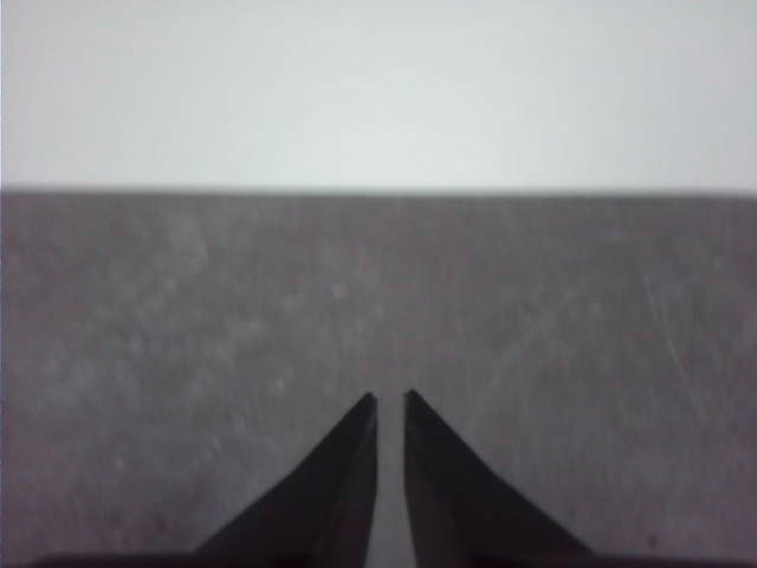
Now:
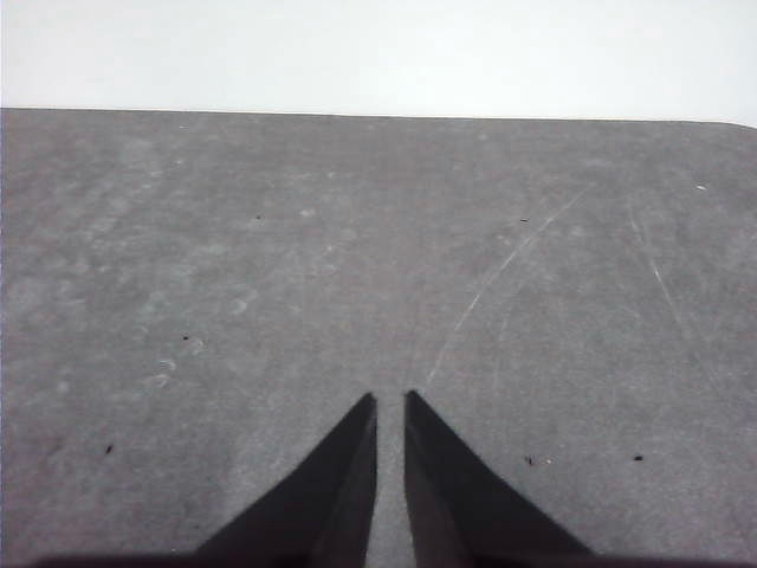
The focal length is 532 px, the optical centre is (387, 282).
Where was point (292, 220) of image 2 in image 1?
[324, 296]
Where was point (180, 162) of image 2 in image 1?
[223, 239]
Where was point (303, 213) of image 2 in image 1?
[334, 289]
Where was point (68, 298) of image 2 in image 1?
[121, 372]
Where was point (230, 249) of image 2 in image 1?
[267, 324]
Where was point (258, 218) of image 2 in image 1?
[293, 293]
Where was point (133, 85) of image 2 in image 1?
[182, 167]
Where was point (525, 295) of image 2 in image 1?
[544, 372]
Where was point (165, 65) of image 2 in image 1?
[212, 150]
